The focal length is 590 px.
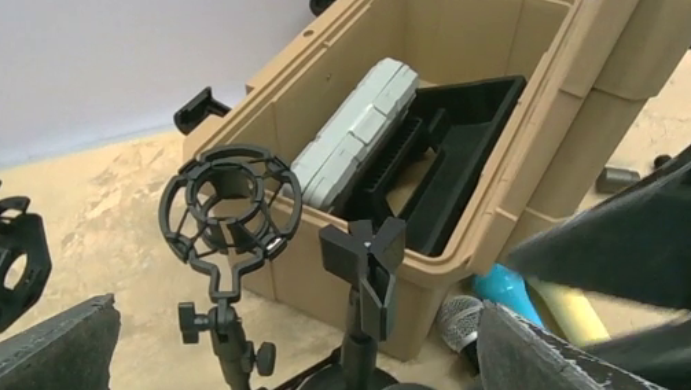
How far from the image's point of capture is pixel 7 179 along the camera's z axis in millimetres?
697

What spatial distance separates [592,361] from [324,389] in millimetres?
426

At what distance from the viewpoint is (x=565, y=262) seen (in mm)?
239

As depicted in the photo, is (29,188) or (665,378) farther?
(29,188)

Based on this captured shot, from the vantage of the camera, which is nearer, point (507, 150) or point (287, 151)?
point (507, 150)

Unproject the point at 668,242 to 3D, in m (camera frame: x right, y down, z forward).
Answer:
(0.120, 0.018, 0.221)

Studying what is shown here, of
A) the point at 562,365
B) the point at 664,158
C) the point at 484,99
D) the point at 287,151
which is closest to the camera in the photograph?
the point at 562,365

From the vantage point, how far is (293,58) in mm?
563

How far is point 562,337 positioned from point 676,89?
1.573 ft

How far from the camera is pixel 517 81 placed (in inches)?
24.54

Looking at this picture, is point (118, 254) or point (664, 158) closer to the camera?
point (118, 254)

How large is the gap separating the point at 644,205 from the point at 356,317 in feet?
0.622

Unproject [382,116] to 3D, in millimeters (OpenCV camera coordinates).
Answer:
(34, -73, 553)

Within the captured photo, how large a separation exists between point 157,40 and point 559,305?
53.9cm

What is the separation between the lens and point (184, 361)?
53.4cm

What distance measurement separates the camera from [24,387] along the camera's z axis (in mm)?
96

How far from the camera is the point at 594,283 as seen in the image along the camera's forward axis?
23.8 cm

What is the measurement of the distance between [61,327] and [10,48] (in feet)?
2.135

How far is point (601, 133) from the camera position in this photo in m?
0.285

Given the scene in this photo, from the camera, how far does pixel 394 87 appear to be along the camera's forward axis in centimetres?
57.3

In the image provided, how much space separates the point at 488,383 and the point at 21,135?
0.741 metres

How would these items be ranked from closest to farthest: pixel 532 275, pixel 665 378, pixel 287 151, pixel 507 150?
pixel 665 378
pixel 532 275
pixel 507 150
pixel 287 151

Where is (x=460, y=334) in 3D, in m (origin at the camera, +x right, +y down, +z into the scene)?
(0.101, 0.123, 0.520)
